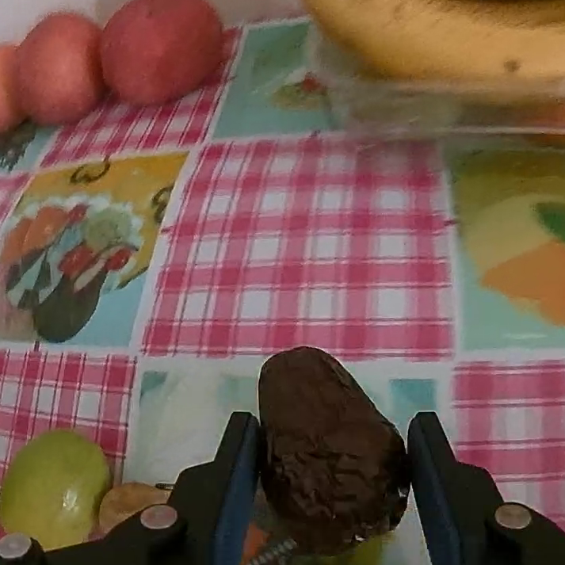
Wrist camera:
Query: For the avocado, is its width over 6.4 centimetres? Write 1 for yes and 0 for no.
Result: 0
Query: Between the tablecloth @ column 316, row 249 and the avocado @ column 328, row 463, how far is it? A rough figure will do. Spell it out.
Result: Twelve centimetres
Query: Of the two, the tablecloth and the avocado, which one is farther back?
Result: The tablecloth
